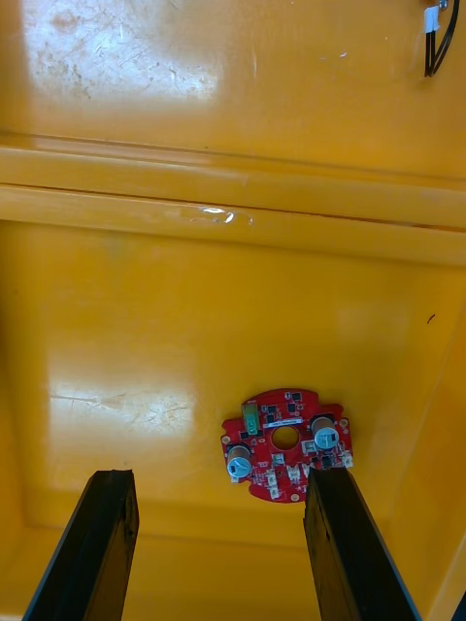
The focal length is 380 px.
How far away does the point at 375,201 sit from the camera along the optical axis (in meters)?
0.158

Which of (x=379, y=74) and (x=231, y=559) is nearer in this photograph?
(x=379, y=74)

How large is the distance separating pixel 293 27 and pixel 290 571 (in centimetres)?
38.0

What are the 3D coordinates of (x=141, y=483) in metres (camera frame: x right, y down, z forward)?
(-0.065, 0.145, 0.301)

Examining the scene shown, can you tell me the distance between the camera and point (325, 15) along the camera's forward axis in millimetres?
189

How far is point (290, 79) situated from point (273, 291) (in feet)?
0.389

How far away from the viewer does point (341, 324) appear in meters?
0.247

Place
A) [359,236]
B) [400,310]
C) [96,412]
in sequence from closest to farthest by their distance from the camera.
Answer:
[359,236], [400,310], [96,412]

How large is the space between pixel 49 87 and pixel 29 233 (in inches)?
3.25

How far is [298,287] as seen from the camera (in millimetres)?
239

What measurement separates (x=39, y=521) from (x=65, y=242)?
24.7 cm

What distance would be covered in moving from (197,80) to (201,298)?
12.3cm

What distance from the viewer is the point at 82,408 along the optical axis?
277 mm

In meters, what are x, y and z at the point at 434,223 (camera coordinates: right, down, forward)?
(0.089, -0.033, 0.161)

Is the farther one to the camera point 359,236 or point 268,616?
point 268,616

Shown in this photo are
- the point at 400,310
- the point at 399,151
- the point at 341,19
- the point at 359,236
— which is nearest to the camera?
the point at 359,236

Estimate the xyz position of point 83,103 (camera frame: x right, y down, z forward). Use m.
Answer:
(-0.077, -0.108, 0.207)

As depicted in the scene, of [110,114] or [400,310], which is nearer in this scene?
[110,114]

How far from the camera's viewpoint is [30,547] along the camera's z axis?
306 mm

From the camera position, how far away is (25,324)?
0.254 metres

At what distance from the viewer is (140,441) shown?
286mm

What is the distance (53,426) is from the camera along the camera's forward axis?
284 millimetres

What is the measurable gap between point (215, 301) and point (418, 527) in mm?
220
